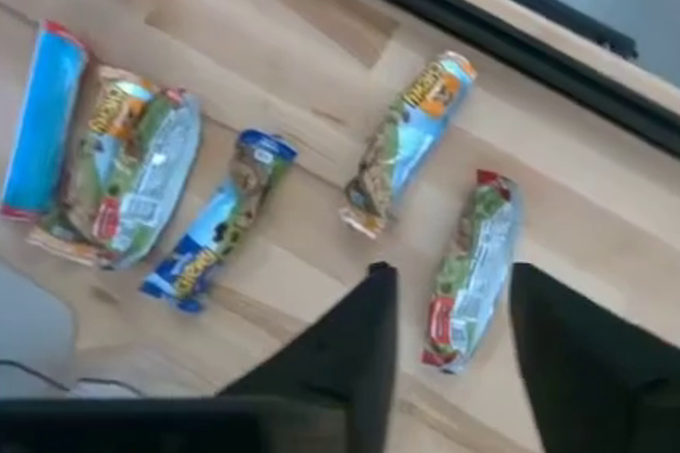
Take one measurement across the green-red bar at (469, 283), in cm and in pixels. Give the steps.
True size ≈ 12.7 cm
Edges: (437, 366), (510, 178)
Size in pixels = √((510 - 437)² + (366 - 178)²) = 202 px
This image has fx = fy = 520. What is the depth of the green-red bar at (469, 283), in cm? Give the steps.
Distance from the camera = focal length · true size / size in pixels = 520 · 12.7 / 202 = 32.7 cm
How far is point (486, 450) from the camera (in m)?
0.336
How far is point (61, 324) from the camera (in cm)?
34.0
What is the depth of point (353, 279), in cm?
34.9
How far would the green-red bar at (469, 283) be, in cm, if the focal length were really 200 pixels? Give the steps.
Distance from the camera = focal length · true size / size in pixels = 200 · 12.7 / 202 = 12.6 cm
